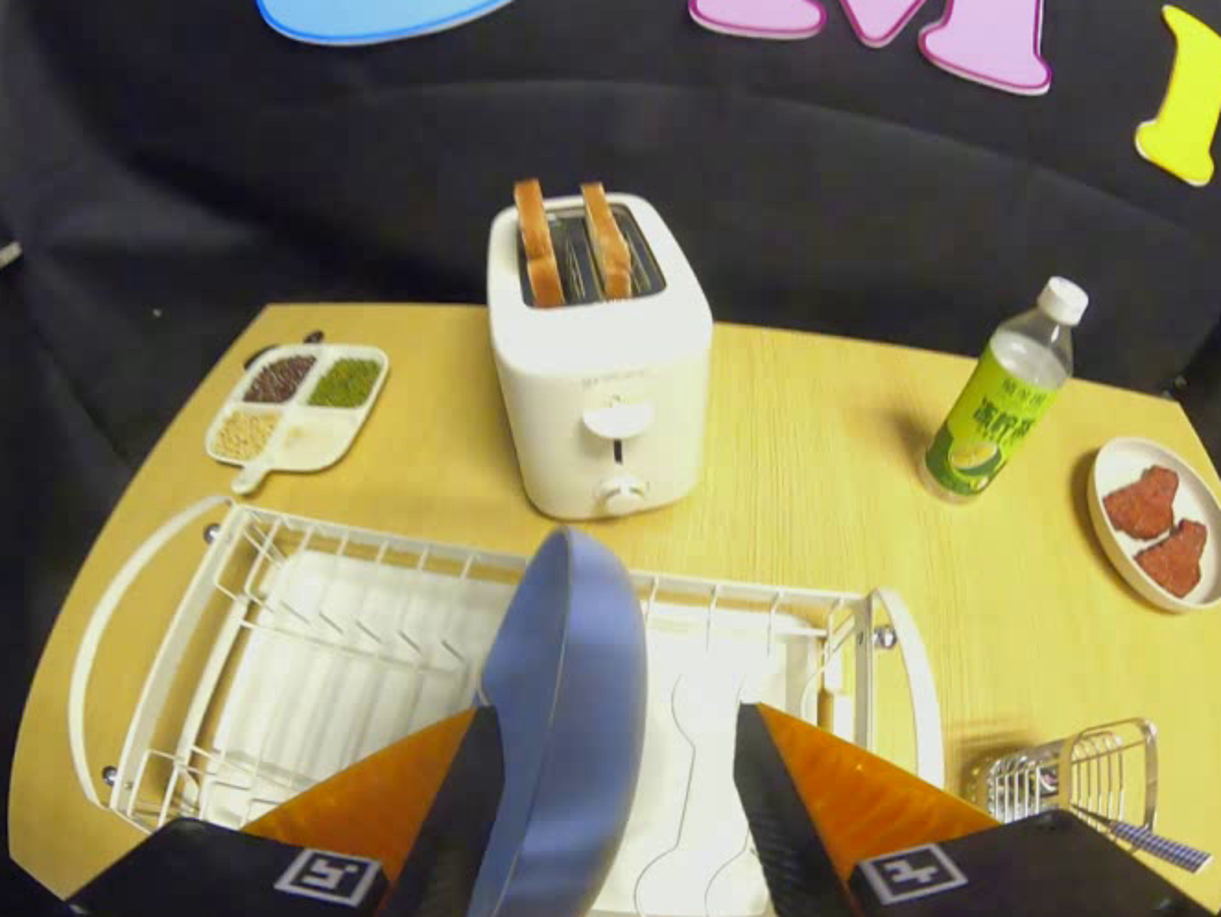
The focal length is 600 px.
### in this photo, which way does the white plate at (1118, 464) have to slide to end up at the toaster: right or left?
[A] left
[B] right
[A]

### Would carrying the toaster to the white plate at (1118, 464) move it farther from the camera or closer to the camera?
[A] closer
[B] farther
[B]

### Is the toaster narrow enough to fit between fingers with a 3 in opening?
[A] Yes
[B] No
[B]

